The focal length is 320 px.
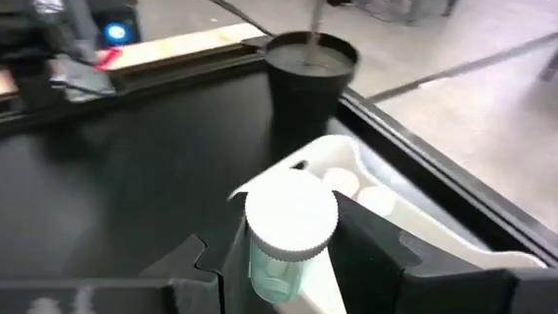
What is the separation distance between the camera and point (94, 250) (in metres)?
0.286

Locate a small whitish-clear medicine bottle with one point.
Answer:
(284, 236)

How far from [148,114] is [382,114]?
333mm

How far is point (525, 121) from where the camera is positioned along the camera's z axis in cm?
188.6

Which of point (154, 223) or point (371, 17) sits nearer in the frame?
point (154, 223)

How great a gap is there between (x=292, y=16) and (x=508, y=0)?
231.8cm

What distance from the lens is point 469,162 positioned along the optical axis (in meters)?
1.616

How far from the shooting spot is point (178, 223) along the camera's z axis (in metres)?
0.313

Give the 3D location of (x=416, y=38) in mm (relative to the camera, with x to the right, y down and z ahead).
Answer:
(1119, -963, 2627)

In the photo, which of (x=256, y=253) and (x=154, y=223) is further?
(x=154, y=223)

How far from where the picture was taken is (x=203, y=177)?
1.182 feet

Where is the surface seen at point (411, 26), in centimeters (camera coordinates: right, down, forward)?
(115.3, -114.0, 280.0)

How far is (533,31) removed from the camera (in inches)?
111.84

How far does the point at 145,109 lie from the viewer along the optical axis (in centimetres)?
44.7

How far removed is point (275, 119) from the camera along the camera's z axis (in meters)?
0.438

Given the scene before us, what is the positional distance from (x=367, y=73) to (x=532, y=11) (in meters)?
2.248

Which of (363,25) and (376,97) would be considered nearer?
(376,97)

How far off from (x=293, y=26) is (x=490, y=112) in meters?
1.573
